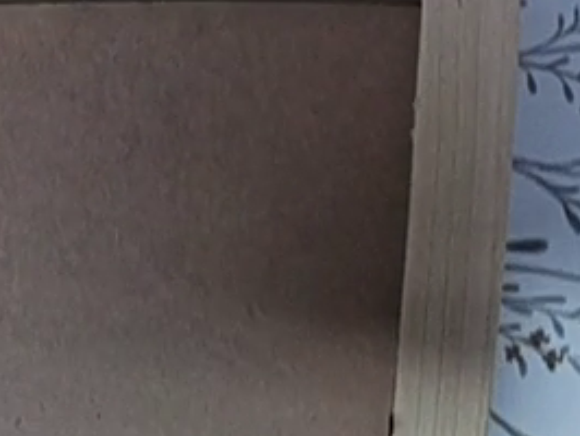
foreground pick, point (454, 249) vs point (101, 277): point (454, 249)
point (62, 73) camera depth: 15.2 cm
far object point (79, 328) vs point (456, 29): point (79, 328)
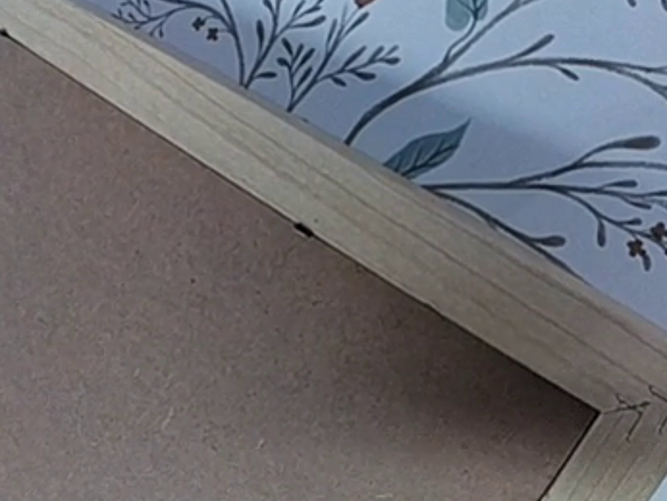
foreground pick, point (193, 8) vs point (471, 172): point (471, 172)
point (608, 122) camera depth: 13.5 cm
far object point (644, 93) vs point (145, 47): point (145, 47)
